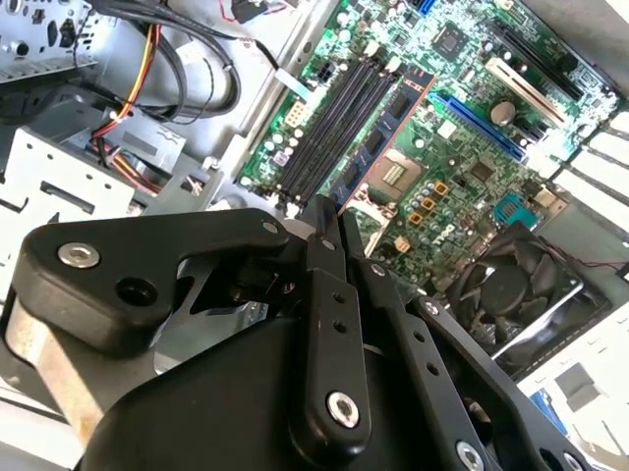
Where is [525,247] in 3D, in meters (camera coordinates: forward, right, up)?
(0.305, 0.167, -0.010)

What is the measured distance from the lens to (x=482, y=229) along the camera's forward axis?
384 mm

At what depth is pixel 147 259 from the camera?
3.01 inches

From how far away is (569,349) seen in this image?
0.255 metres

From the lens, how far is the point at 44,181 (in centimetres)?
20.4

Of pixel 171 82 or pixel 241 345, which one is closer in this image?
pixel 241 345

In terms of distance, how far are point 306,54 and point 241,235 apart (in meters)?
0.262

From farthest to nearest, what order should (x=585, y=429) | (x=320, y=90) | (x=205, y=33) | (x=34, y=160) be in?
1. (x=585, y=429)
2. (x=320, y=90)
3. (x=205, y=33)
4. (x=34, y=160)

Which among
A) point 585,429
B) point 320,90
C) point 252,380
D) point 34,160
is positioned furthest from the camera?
point 585,429

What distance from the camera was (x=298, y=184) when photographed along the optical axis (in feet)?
1.168

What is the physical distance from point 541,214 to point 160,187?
34.2cm

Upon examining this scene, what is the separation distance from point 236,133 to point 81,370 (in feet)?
1.030

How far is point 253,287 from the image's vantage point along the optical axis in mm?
108

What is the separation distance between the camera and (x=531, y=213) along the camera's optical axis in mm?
350

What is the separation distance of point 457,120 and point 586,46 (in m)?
0.101

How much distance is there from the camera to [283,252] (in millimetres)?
112

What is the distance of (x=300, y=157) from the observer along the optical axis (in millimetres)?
343

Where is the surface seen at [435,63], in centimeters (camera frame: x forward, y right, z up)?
(31.2, 9.9, 13.9)

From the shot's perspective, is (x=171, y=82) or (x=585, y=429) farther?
(x=585, y=429)

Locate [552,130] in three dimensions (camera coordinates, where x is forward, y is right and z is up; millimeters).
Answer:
(338, 210, 91)

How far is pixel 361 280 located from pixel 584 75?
0.323 metres

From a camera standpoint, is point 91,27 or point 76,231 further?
point 91,27

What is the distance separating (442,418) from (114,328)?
58mm
